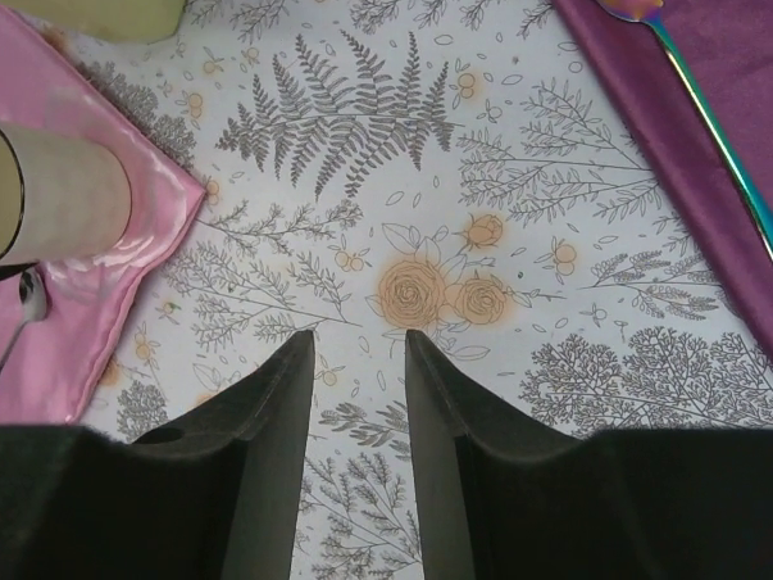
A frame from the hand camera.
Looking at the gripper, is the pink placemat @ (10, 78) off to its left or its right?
Should be left.
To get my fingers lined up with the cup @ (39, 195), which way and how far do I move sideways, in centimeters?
It comes to 18.7 cm left.
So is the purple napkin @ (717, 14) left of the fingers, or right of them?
Right, that's it.
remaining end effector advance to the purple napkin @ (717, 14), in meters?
Still 0.166 m.
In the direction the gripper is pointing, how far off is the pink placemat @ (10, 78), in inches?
Estimated 10.9 in.
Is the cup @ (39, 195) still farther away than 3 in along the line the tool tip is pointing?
Yes.
